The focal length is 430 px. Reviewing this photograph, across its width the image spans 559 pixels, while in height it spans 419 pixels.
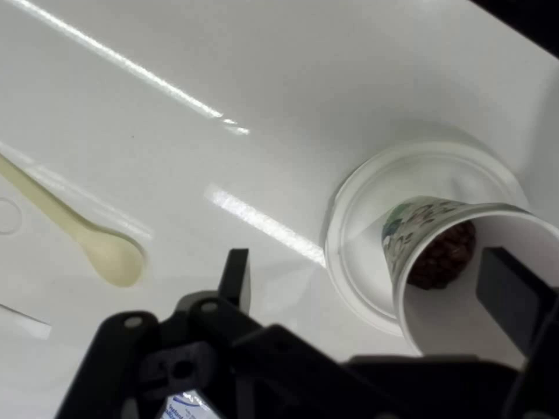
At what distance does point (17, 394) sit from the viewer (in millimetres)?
369

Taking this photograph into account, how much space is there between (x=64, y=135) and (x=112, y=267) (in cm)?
10.7

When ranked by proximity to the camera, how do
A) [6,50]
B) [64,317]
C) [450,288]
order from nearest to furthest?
1. [450,288]
2. [6,50]
3. [64,317]

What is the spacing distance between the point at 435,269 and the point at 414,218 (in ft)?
0.22

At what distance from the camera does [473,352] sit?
0.23m

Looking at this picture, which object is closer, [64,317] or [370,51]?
[370,51]

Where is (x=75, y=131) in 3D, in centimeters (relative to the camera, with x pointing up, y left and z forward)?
(5.9, 15.3, 32.4)

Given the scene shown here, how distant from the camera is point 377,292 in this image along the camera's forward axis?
330 millimetres

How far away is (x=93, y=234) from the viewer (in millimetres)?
334

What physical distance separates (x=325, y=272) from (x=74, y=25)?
25.8 cm

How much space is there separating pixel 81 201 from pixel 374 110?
0.23 metres

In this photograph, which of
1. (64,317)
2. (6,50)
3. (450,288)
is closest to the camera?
(450,288)

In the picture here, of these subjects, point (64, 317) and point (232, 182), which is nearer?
point (232, 182)

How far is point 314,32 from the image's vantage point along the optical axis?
0.985ft

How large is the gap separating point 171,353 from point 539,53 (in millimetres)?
313

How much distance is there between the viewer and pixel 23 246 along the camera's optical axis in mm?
344

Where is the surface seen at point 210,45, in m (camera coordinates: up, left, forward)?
(0.117, 0.049, 0.306)

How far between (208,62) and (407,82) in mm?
142

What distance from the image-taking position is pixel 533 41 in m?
0.29

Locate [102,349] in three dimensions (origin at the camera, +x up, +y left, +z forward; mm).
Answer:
(-32, 40, 98)

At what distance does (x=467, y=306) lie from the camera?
0.27 metres

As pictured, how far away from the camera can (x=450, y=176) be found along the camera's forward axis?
31.0 cm

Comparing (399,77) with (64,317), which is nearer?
(399,77)
